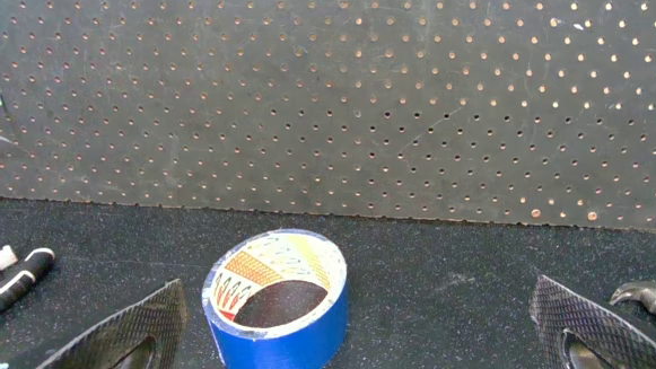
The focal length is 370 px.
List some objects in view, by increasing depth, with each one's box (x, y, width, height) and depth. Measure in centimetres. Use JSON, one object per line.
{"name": "blue tape roll", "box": [202, 229, 146, 140], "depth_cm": 27.8}
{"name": "black handled tool", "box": [0, 248, 54, 65], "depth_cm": 28.5}

